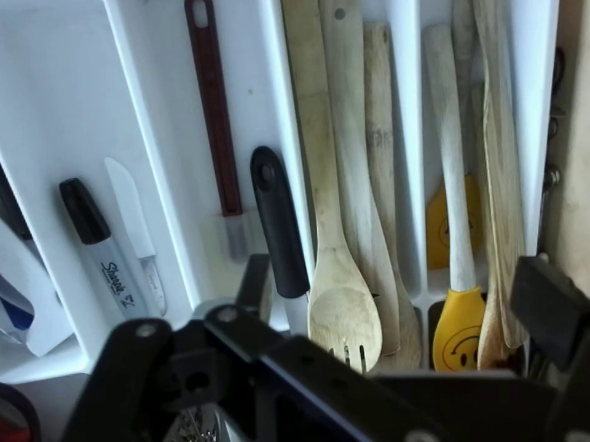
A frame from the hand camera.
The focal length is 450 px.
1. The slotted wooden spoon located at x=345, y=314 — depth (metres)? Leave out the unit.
0.362
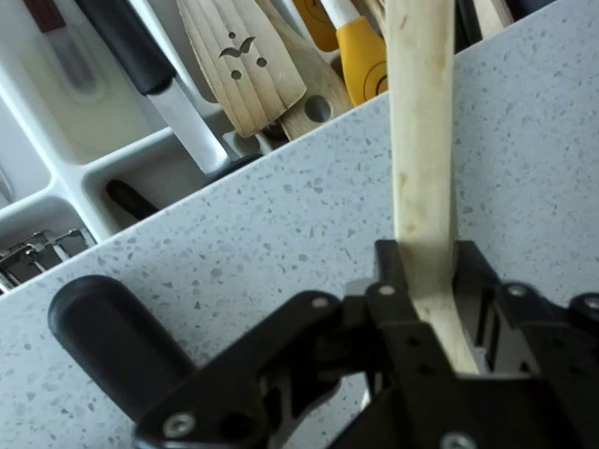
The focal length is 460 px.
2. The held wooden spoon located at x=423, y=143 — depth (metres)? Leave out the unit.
0.151
